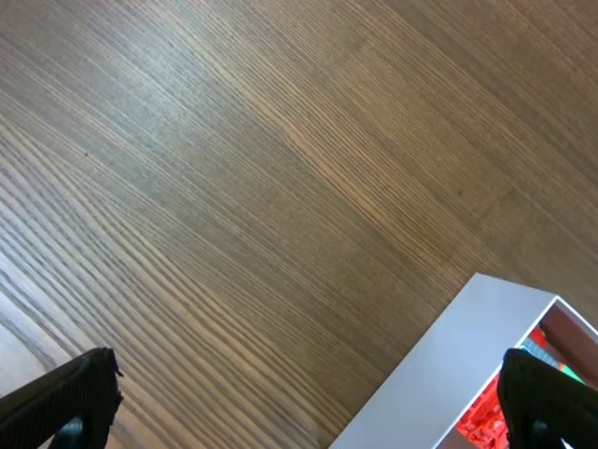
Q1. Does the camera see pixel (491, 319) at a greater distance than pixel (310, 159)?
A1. No

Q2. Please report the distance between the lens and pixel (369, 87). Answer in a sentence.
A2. Pixel (369, 87) appears at a camera distance of 0.310 m.

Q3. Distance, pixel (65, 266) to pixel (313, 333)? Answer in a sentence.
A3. The actual distance between pixel (65, 266) and pixel (313, 333) is close to 0.186 m.

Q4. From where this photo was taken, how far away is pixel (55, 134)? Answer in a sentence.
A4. Relative to the camera, pixel (55, 134) sits at a depth of 0.290 m.

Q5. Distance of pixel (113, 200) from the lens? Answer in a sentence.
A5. The depth at pixel (113, 200) is 0.294 m.

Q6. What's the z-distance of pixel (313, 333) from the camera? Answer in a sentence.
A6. From where the picture was taken, pixel (313, 333) is about 0.309 m away.

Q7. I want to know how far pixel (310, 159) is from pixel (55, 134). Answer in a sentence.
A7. The segment joining pixel (310, 159) and pixel (55, 134) has a length of 0.183 m.

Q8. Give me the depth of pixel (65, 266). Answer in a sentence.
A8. From the lens, pixel (65, 266) is about 0.292 m away.

